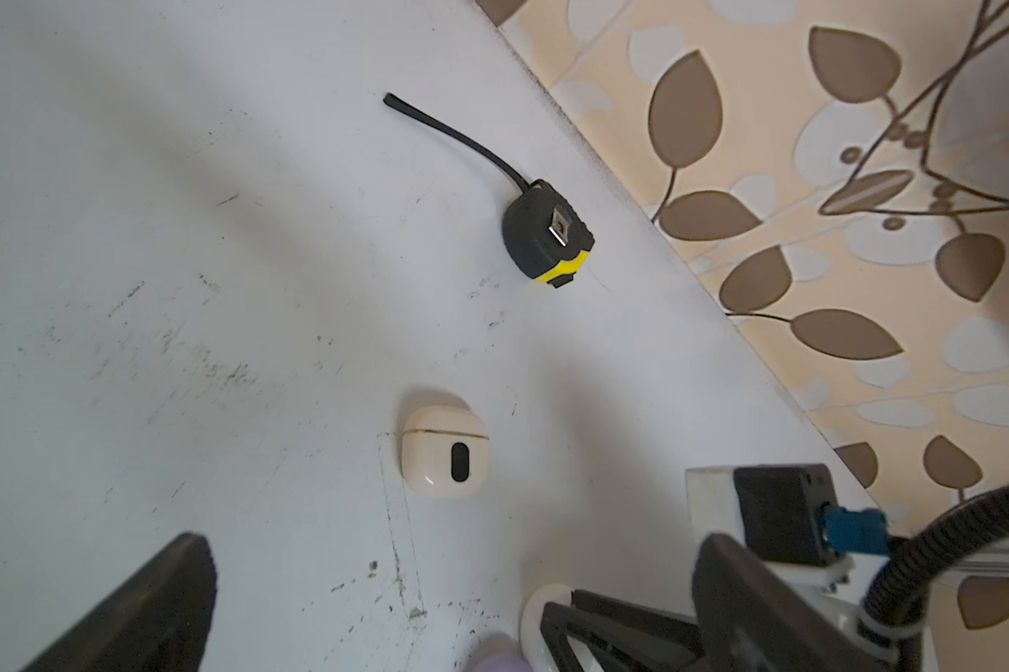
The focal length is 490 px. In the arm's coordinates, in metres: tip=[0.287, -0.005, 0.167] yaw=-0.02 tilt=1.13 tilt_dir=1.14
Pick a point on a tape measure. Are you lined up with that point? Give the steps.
Tape measure: pixel (551, 233)
Spot straight below the gripper: (213, 569)
Offset right in the image: about 0.183 m
Offset up in the image: about 0.208 m
Image right, in the arm's axes = (cos(yaw), sin(yaw)) = (cos(-0.02), sin(-0.02)) = (1.000, -0.020)
Image up, in the arm's axes = (-sin(yaw), cos(yaw)) = (0.020, 1.000)
Move = offset right * image right + offset up * image up = 0.183 * (1.000, -0.020) + 0.208 * (0.020, 1.000) = (0.187, 0.204) m
New position = tip + move = (0.287, -0.005) + (0.187, 0.204) = (0.474, 0.199) m
Length of the move = sqrt(0.187^2 + 0.204^2) = 0.277 m
Lined up (within 0.02 m)? 0.277 >= 0.02, so no
